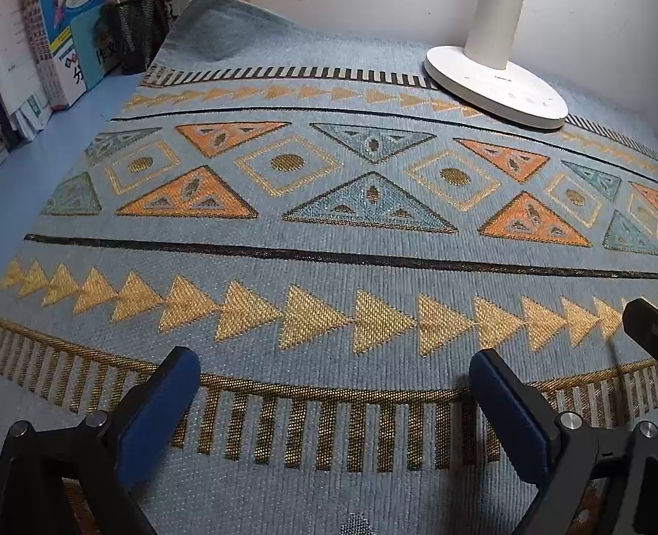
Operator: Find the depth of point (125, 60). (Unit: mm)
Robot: about 264 millimeters
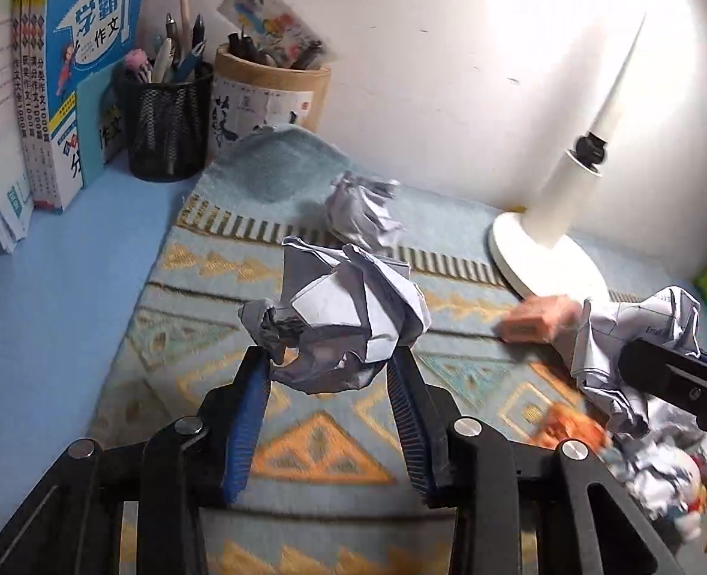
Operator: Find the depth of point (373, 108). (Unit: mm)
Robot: about 317 millimeters
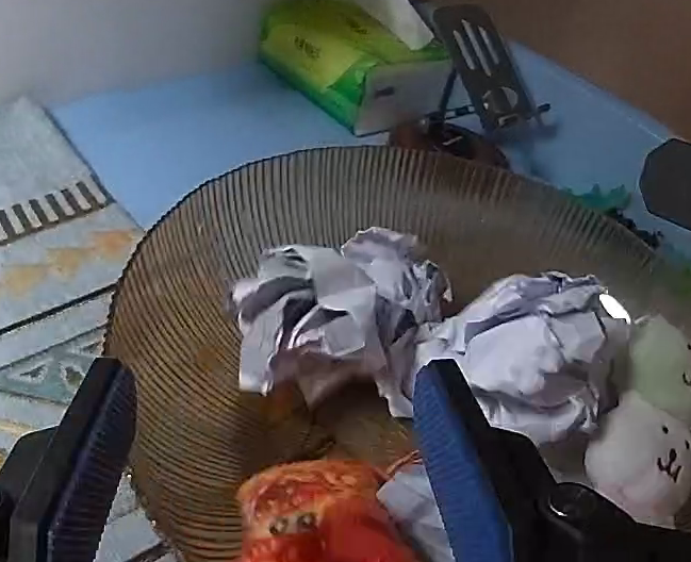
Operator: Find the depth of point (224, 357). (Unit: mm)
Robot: about 254 millimeters
